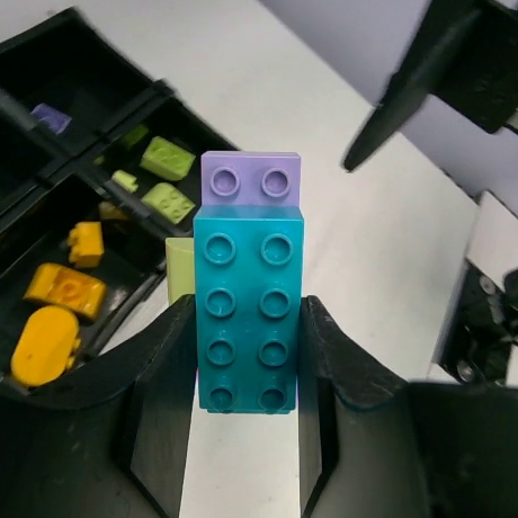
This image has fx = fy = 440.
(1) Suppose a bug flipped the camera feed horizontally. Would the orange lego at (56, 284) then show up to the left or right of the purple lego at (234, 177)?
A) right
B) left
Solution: A
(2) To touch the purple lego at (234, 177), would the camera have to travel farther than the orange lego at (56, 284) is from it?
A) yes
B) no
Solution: B
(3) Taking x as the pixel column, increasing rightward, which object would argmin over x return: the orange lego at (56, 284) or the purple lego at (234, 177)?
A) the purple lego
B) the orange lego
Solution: B
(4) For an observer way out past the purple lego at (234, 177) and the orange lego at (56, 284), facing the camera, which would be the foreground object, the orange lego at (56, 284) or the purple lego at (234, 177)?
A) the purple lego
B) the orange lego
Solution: B
